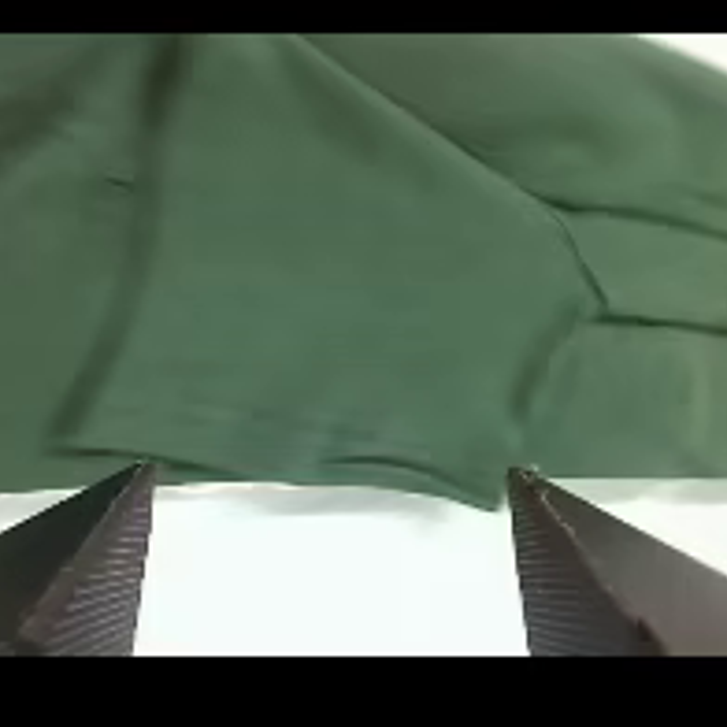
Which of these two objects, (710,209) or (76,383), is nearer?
(76,383)

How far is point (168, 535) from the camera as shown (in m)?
0.295

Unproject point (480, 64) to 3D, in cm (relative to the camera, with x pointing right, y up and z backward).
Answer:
(4.3, 11.1, -33.0)

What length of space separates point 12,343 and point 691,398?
291 mm

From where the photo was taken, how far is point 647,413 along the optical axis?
1.291 feet

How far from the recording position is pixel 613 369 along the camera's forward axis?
38.3 cm

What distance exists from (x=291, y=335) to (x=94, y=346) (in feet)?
0.221

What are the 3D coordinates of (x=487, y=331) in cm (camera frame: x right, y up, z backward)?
(4.8, 1.2, -34.6)

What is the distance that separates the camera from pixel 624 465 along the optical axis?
0.393 meters

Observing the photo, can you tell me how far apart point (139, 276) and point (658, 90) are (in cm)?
23.0

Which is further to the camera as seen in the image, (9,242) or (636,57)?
(636,57)

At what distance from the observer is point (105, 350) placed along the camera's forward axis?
278 millimetres

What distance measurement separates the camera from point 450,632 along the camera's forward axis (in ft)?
1.185

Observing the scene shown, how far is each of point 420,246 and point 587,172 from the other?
0.087 metres

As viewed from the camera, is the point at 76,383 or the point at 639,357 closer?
the point at 76,383

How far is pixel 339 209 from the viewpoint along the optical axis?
0.311 m

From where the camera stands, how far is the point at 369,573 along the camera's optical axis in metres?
0.338

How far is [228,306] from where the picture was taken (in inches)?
11.69

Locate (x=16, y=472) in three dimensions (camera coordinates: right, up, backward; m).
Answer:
(-0.105, -0.033, -0.268)

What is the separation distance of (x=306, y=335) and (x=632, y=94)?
0.171m
